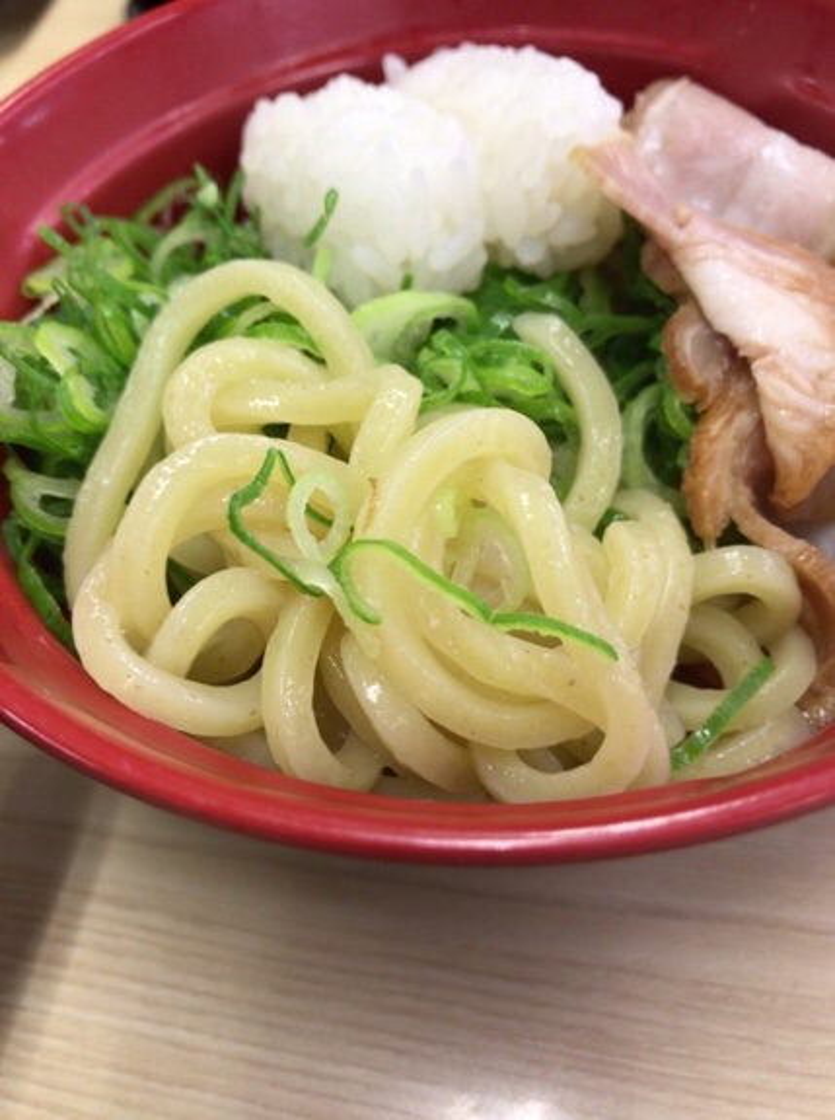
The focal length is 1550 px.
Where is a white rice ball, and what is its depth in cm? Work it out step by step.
Position in the image: (372, 186)
Edge pixels: (248, 121), (485, 254)
Size in pixels = sqrt((485 - 248)^2 + (254 - 121)^2) = 272 px
True size ≈ 4.2 cm
Depth = focal length * true size / size in pixels = 1550 * 4.2 / 272 = 23.9 cm
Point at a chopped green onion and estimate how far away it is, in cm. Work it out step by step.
Position in the image: (723, 715)
Edge pixels: (674, 770), (771, 661)
Size in pixels = sqrt((771 - 674)^2 + (770 - 661)^2) = 146 px
True size ≈ 1.9 cm
Depth = focal length * true size / size in pixels = 1550 * 1.9 / 146 = 20.2 cm
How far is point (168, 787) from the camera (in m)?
0.174
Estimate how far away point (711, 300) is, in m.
0.218
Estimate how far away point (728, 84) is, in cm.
25.2
